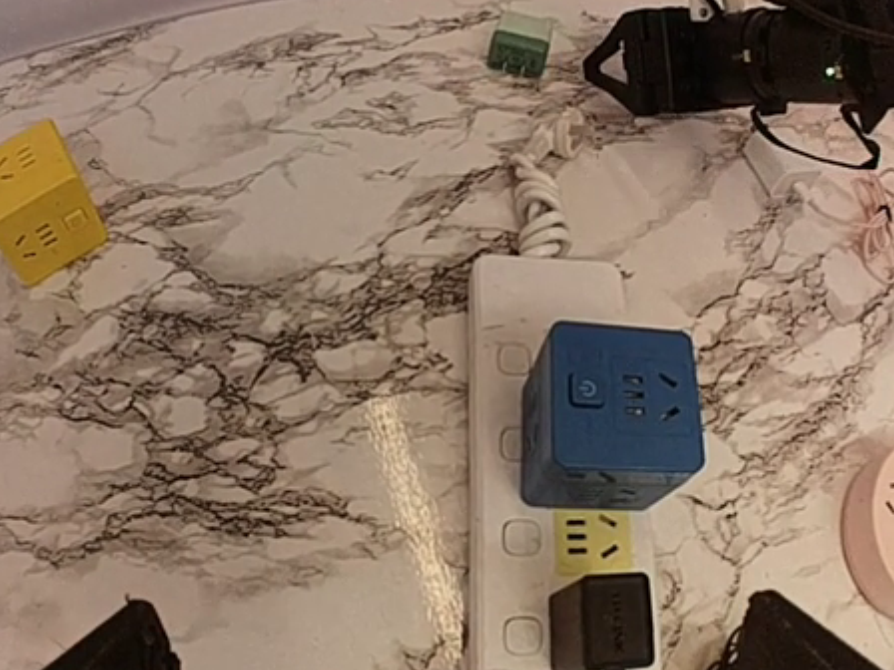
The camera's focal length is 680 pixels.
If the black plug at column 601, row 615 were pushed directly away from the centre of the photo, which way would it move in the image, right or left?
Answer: Right.
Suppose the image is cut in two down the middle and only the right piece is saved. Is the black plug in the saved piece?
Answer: Yes.
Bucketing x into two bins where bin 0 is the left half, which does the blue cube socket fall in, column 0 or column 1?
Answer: Column 1.
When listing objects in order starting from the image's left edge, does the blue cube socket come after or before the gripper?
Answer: After.
